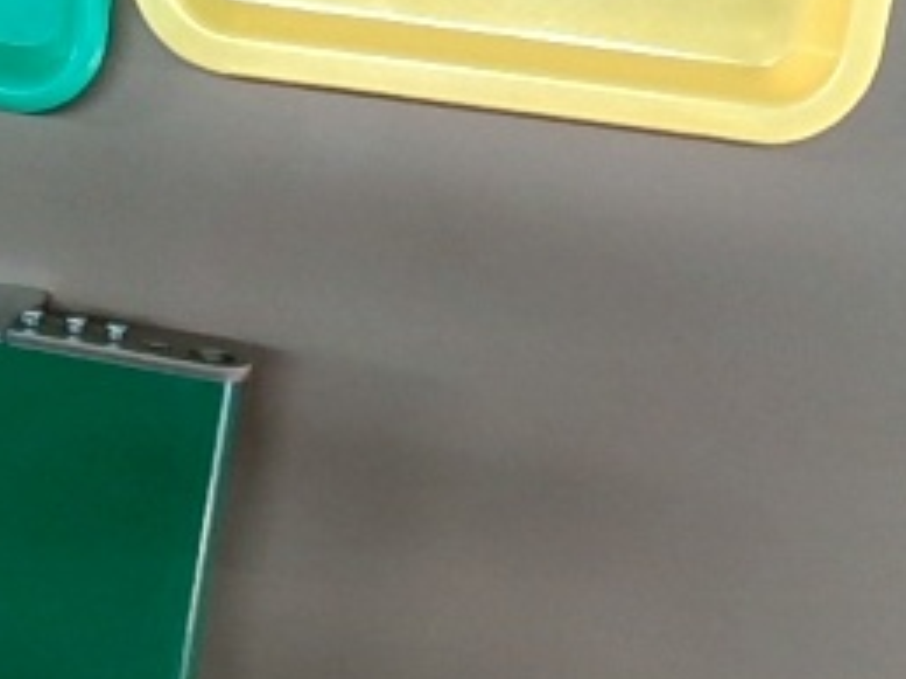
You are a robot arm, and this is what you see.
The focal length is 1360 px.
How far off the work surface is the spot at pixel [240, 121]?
approx. 0.0cm
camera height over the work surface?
approx. 51.2cm
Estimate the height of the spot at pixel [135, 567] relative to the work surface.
approx. 6.8cm
